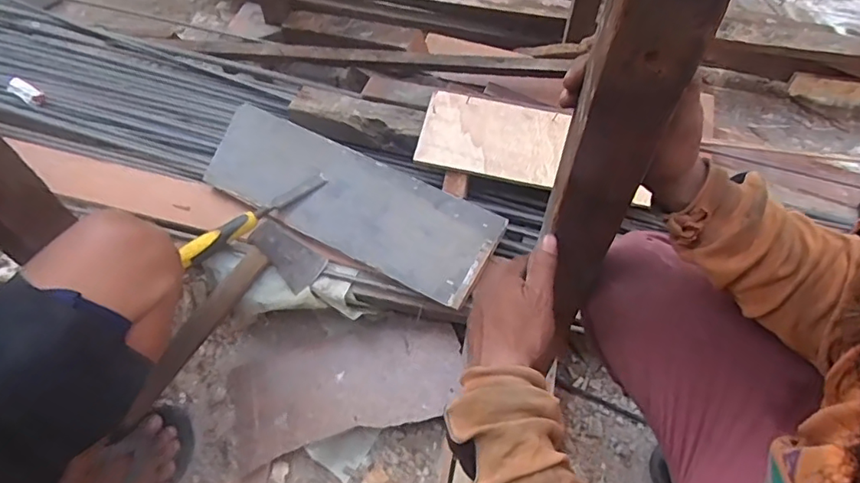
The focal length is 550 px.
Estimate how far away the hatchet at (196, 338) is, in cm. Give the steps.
Edges: (267, 254), (115, 438)
Physical span ≈ 33.6 cm
Span in pixels = √((267 − 115)² + (438 − 254)²) = 239 px
Distance from the camera = focal length × physical span ÷ span in pixels = 550 × 33.6 ÷ 239 = 77.3 cm
